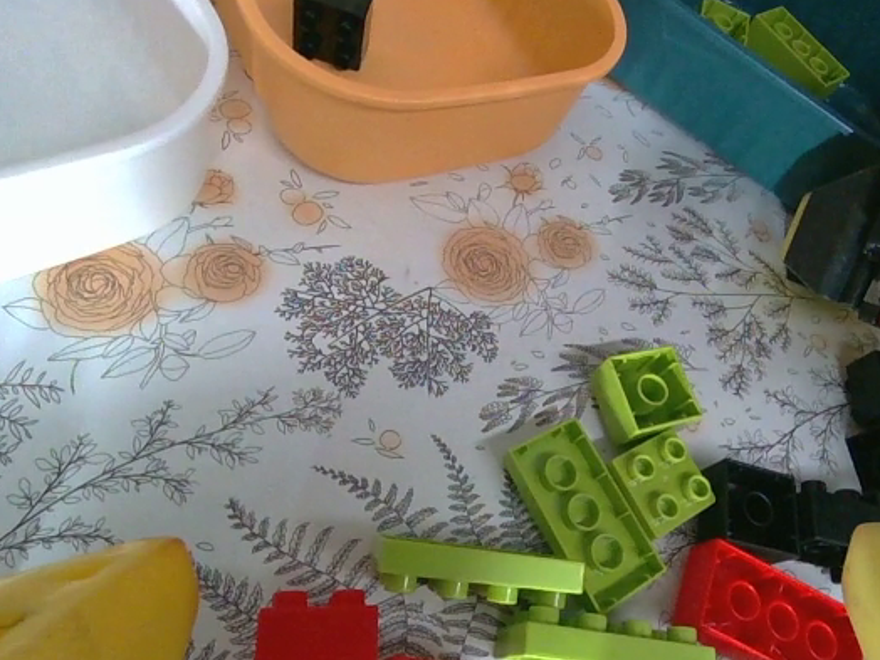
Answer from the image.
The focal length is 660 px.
What forward advance puts the fingertips level with the shallow orange plastic tray at pixel column 494, row 22? Give it in inches. Return JSON. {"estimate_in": 12.6}
how far do I still have to push forward to be even with the smooth white tray at pixel column 94, row 47
Give it in inches. Return JSON. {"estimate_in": 8.8}
Which way is the smooth white tray at pixel column 94, row 47 from the gripper, left or right? Return JSON. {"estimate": "left"}
Is the target, the lime green plastic brick at pixel column 588, row 524, left or right of where the fingers are? Return JSON. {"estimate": "right"}
How far is the lime green plastic brick at pixel column 588, row 524 from me, looking through this camera? Give it in inches. Return JSON. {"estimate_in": 9.2}
